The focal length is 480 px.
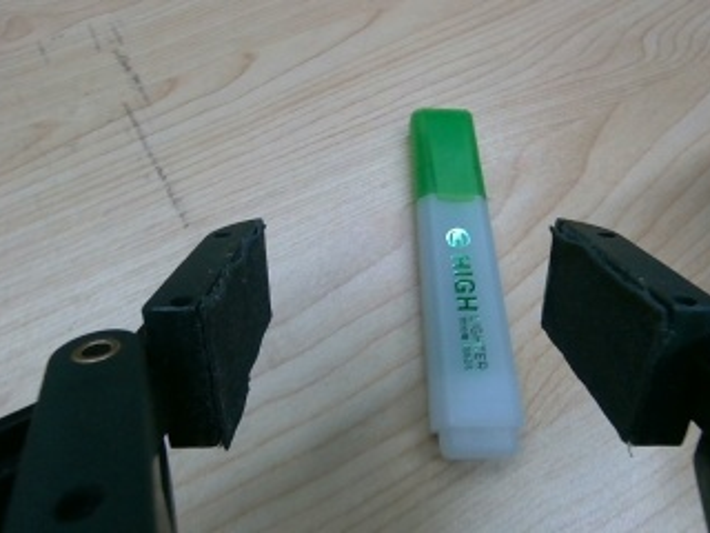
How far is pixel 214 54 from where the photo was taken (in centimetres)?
20.4

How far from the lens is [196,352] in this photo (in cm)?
7.4

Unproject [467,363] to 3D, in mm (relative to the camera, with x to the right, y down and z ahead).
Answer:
(31, 27, 133)

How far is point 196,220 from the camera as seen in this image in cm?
16.9

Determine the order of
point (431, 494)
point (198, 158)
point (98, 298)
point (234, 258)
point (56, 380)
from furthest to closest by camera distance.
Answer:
point (198, 158), point (98, 298), point (431, 494), point (234, 258), point (56, 380)

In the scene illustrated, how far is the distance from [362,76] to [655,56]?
137 mm

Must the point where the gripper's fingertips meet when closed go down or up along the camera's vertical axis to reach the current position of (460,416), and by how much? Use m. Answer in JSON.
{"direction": "down", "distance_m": 0.044}

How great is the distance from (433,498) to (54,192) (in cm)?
16.0

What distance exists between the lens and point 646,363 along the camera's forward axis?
0.239 feet

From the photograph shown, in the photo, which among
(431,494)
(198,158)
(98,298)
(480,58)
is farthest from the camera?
(480,58)

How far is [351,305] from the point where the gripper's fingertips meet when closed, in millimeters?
53

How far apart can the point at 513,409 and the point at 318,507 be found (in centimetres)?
5.9

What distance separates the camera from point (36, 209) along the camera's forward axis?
0.552 feet

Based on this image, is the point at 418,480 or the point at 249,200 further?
the point at 249,200

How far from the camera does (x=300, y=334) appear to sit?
15.2 centimetres

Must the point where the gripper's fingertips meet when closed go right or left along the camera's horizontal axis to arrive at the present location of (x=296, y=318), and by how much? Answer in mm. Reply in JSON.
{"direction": "left", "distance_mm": 28}

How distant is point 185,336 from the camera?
0.241 ft

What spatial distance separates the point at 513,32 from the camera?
21.8cm

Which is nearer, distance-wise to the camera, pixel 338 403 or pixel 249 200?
pixel 338 403

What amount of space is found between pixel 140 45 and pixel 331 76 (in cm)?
8.1

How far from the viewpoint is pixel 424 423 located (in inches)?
5.55

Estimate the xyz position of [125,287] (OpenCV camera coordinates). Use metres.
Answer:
(-0.073, 0.007, 0.157)

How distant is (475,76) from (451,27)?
32mm

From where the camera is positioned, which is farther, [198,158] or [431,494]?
[198,158]

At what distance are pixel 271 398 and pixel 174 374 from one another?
71 millimetres

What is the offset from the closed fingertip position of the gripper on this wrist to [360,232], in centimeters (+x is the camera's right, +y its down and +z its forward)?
(-0.7, -0.7, 6.1)

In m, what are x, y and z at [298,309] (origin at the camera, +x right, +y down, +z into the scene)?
(-0.018, 0.014, 0.156)
